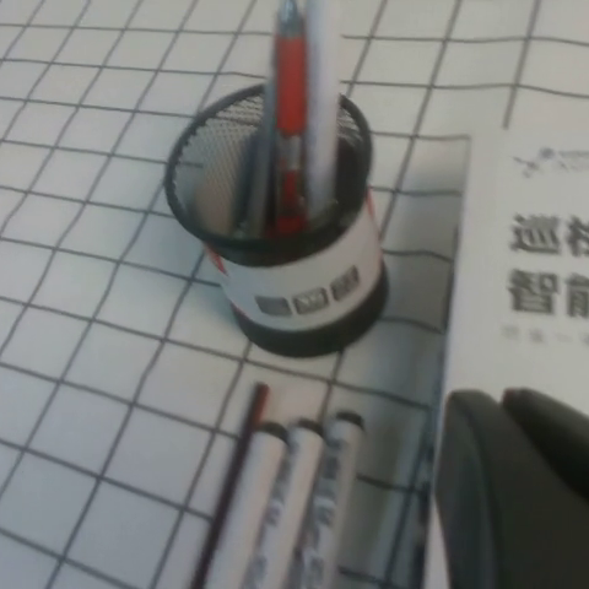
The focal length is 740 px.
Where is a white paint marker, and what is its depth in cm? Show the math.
Pixel: (265, 454)
Endpoints: (233, 503), (264, 513)
Span in the image = √((264 - 233)² + (513 - 503)²) = 33 px
Real span ≈ 1.5 cm
Depth = focal length × real span / span in the image = 740 × 1.5 / 33 = 33.6 cm
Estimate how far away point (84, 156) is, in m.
0.518
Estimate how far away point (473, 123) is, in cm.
42.6
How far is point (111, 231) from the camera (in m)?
0.469
